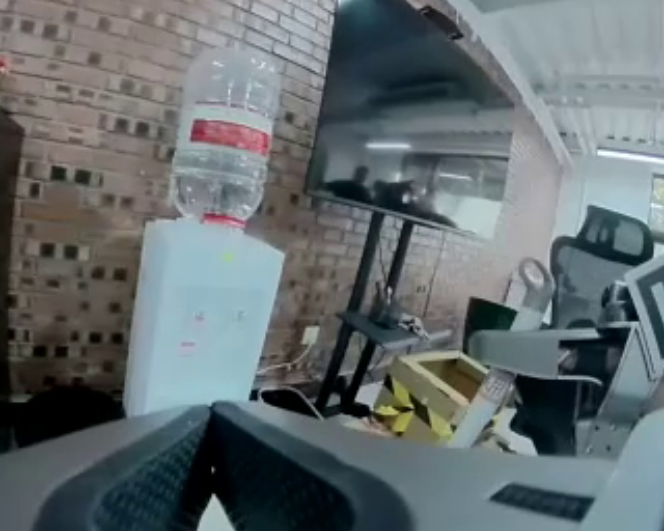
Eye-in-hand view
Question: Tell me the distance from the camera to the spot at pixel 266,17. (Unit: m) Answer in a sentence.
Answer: In camera coordinates, the spot at pixel 266,17 has a depth of 0.98 m.

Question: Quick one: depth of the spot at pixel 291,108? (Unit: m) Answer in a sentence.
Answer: The scene depth at the spot at pixel 291,108 is 1.16 m.

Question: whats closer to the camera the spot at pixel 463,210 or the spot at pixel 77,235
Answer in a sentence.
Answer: Out of the spot at pixel 463,210 and the spot at pixel 77,235, closest to the camera is the spot at pixel 77,235.

